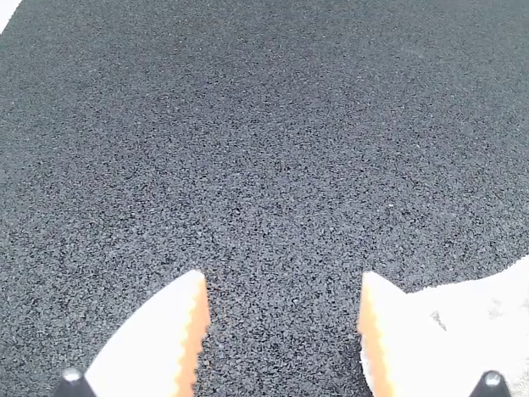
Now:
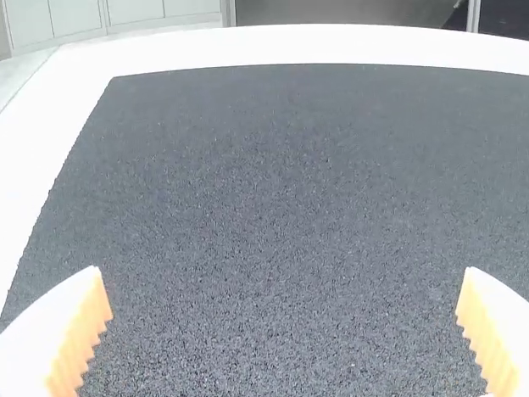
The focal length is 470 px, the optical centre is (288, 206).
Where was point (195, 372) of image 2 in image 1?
[182, 227]
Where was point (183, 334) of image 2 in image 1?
[161, 177]
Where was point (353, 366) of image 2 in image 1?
[391, 207]
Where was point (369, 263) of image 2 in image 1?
[384, 89]
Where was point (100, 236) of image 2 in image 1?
[49, 78]
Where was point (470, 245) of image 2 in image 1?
[489, 83]
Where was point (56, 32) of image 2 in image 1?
out of view
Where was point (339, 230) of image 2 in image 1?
[342, 54]
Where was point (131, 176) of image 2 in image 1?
[86, 15]
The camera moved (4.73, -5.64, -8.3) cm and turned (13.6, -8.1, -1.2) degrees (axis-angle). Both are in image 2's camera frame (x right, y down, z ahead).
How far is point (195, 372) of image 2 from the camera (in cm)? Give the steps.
Match in image 1: (182, 227)
Lens distortion: too large to triangulate
Depth by eye ≈ 32.7 cm
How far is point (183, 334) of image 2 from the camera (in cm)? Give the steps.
Match in image 1: (161, 177)
Lens distortion: too large to triangulate
Depth by eye ≈ 35.3 cm
